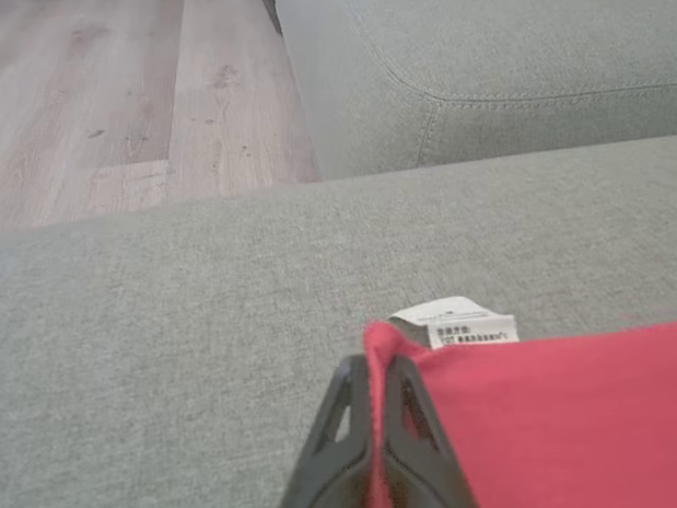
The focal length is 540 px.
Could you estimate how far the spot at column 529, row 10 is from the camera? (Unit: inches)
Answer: 19.0 in
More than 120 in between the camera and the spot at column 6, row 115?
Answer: no
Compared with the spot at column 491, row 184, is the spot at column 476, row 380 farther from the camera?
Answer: no
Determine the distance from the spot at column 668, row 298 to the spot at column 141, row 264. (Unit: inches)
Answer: 7.3 in
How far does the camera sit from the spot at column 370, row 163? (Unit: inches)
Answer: 18.2 in
